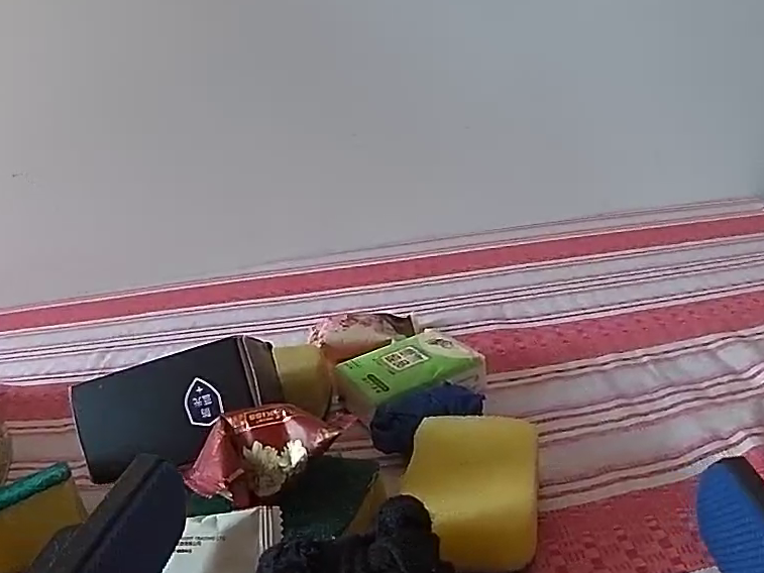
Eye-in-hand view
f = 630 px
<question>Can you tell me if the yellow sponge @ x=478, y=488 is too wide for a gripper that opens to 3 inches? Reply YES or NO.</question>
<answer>NO</answer>
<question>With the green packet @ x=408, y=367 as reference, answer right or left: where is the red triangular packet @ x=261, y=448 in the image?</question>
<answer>left</answer>
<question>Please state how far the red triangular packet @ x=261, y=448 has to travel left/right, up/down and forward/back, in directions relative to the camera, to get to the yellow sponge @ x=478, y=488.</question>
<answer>right by 3.0 inches; down by 0.6 inches; forward by 0.2 inches</answer>
